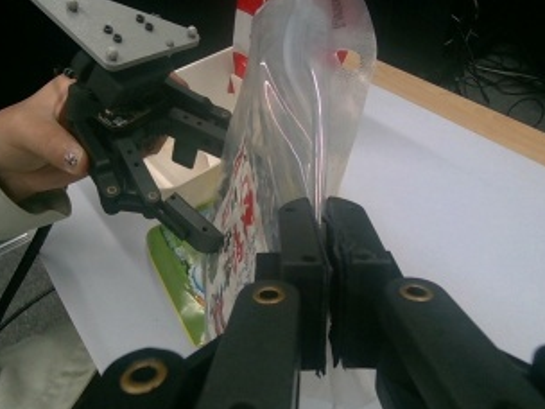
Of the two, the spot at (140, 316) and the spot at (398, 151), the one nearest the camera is the spot at (140, 316).
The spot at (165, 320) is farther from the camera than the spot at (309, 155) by 9.1 inches.
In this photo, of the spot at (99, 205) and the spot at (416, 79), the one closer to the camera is the spot at (99, 205).
